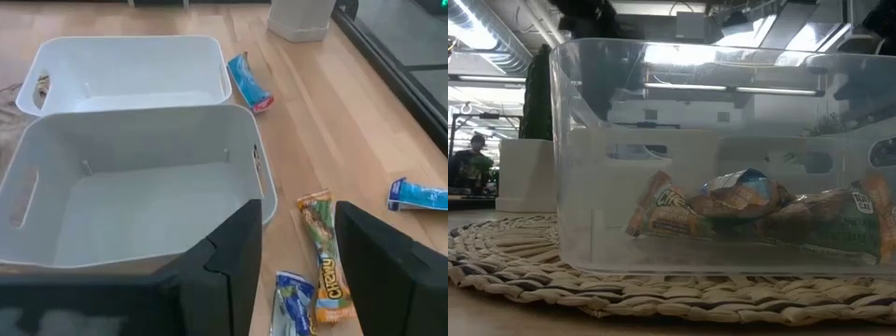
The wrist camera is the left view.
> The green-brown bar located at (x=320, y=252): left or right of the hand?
right
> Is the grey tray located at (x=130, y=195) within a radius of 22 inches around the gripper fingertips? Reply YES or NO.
YES
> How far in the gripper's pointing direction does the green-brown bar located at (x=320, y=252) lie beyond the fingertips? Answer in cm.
14.1 centimeters.
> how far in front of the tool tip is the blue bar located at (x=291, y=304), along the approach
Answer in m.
0.097 meters forward.
